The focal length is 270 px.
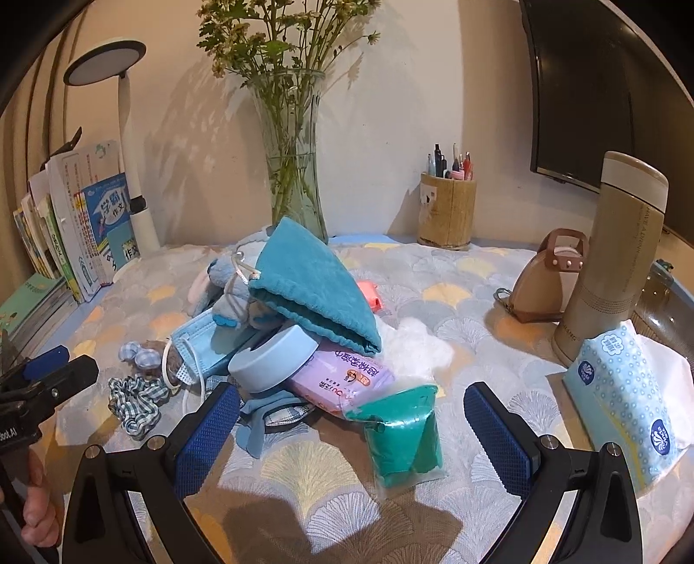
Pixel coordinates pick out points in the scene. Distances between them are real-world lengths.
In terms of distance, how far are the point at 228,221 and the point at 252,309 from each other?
38.4 centimetres

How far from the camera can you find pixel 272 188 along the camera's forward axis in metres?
0.375

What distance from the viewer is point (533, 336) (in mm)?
223

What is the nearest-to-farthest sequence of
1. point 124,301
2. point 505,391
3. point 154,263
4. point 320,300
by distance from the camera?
point 320,300
point 505,391
point 124,301
point 154,263

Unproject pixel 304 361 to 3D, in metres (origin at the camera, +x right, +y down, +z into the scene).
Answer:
(-0.026, 0.031, 0.150)

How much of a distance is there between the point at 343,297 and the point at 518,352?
0.553 feet

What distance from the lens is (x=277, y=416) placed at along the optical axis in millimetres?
150

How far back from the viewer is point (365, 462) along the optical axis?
14.4cm

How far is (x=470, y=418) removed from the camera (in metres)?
0.098

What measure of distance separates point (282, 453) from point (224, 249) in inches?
15.74

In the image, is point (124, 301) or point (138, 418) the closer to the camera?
point (138, 418)

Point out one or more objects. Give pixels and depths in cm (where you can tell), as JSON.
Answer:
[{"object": "purple wipes pack", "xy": [342, 382], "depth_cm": 14.6}, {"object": "pen holder", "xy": [446, 208], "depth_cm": 36.0}, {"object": "tissue pack", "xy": [625, 390]}, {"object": "teal drawstring pouch", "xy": [312, 286], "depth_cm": 15.6}, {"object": "light blue tape roll", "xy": [273, 360], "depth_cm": 14.0}, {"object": "green packet", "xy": [403, 434], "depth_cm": 11.8}]

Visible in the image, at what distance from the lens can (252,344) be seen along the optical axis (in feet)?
0.572

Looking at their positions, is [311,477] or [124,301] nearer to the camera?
[311,477]

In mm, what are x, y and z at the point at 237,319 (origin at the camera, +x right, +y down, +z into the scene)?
(-71, 8, 159)

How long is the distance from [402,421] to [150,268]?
45.1cm

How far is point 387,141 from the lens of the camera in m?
0.381

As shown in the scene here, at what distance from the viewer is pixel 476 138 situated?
36.3cm
